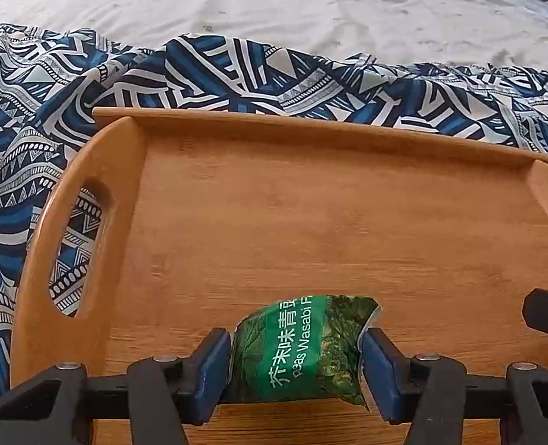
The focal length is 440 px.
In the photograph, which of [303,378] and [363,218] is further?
[363,218]

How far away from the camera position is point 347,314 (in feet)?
0.486

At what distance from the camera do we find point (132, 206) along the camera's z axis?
24.0 cm

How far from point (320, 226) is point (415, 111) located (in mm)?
198

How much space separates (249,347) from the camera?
14.5cm

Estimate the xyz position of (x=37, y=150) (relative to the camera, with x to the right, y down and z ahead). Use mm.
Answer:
(-146, -45, 242)

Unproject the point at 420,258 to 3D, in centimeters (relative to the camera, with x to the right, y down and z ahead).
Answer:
(8.3, 2.0, 24.1)

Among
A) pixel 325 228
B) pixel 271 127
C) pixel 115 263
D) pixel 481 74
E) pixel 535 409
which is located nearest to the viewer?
pixel 535 409

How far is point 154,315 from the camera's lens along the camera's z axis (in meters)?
0.194

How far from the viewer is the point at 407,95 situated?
0.381 metres

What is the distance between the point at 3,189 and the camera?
0.238 metres

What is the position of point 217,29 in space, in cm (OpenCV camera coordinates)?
(-6.7, -22.3, 47.7)

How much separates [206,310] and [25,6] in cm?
58.8

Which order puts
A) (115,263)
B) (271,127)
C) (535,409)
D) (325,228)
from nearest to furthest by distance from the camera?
(535,409) → (115,263) → (325,228) → (271,127)

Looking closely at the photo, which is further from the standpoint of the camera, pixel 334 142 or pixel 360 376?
pixel 334 142

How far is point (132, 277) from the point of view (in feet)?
0.683

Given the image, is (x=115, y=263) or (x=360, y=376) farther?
(x=115, y=263)

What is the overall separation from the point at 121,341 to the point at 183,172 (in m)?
0.120

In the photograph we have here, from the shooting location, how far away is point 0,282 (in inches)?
6.99

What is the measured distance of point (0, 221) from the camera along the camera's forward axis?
0.221m

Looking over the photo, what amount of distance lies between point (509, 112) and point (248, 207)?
0.993ft

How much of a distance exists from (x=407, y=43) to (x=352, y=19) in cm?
8.9

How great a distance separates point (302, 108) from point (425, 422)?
1.040 feet
